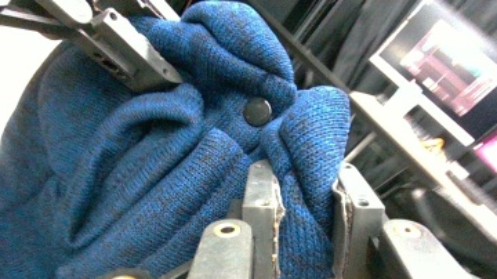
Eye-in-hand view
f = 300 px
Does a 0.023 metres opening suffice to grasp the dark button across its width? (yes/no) yes
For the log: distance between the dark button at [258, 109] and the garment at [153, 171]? ~0.048 metres
